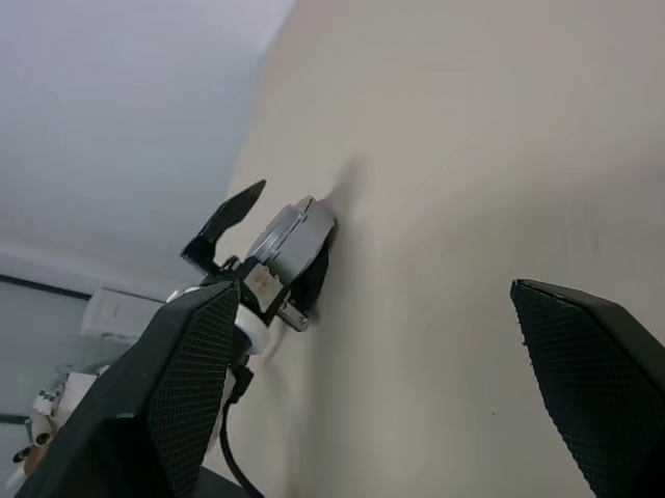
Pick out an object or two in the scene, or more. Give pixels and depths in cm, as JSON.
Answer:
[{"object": "grey lid", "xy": [283, 237], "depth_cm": 30.6}]

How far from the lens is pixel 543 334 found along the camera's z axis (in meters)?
0.09

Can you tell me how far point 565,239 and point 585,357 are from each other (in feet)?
0.31

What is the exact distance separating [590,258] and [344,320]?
169 millimetres

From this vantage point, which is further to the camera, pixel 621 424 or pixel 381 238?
pixel 381 238

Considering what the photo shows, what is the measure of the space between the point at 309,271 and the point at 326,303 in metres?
0.03

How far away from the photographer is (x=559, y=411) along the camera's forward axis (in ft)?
0.28

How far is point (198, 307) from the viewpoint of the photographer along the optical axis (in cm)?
7.8

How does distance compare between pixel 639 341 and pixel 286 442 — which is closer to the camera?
pixel 639 341

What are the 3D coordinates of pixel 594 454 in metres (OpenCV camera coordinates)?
(0.048, 0.037, 0.074)

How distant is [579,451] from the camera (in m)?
0.08

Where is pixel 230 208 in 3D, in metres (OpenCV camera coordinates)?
(-0.075, -0.032, 0.309)

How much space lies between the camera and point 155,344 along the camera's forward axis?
0.221ft

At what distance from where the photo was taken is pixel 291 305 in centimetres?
31.9

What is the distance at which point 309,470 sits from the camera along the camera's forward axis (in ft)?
0.90

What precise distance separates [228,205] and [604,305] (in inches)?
10.56

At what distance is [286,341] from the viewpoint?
0.35 metres

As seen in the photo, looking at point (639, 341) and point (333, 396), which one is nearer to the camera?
point (639, 341)
